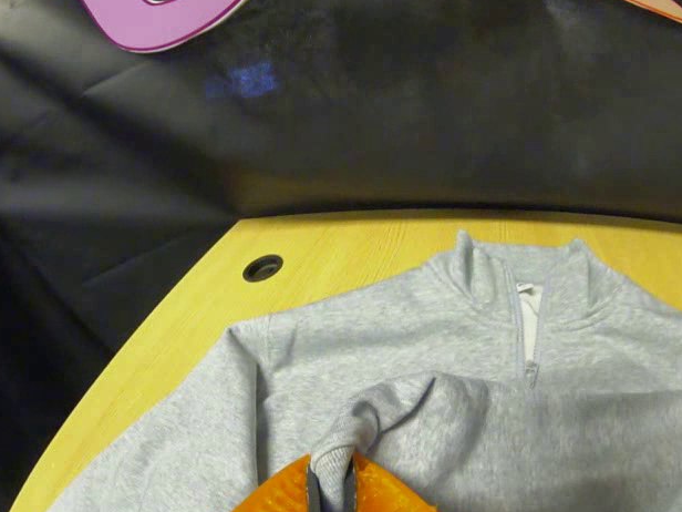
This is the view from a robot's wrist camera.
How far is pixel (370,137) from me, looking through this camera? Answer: 39.3 centimetres.
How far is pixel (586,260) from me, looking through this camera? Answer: 27.5 centimetres.
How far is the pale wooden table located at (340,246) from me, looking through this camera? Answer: 44.1 centimetres.
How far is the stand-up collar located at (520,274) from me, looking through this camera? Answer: 30.0 centimetres.
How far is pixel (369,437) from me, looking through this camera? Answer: 14.3 centimetres.
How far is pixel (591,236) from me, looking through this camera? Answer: 33.5 centimetres.
